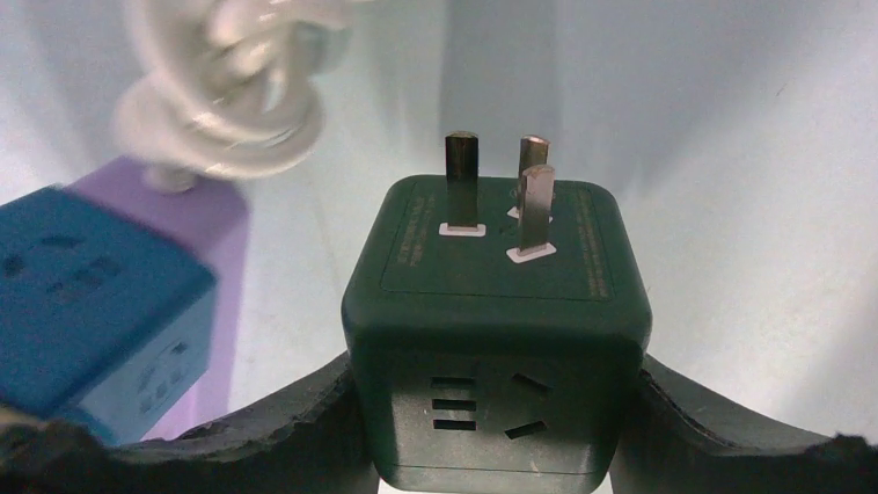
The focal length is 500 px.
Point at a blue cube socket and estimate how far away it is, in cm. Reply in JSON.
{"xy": [107, 292], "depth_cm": 13.6}
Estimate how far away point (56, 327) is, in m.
0.124
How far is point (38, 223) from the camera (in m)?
0.140
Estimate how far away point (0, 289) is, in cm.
12.4
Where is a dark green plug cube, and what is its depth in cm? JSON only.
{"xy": [496, 342], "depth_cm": 8.5}
